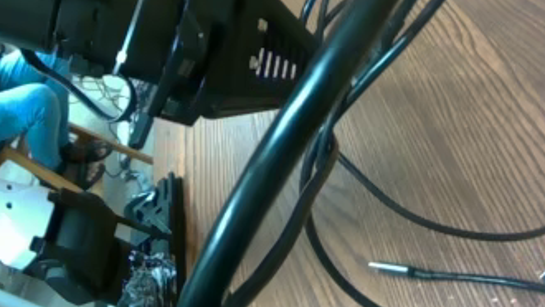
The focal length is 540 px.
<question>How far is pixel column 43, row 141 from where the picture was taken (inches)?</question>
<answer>About 67.0 inches from the camera.</answer>
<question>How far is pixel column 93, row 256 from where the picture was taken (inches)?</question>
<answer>About 18.5 inches from the camera.</answer>
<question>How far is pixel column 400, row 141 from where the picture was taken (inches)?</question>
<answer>About 18.7 inches from the camera.</answer>
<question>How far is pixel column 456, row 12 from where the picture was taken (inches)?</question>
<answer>About 19.8 inches from the camera.</answer>
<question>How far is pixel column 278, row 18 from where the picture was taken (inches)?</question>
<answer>About 10.7 inches from the camera.</answer>
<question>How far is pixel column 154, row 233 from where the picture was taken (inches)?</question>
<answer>About 23.1 inches from the camera.</answer>
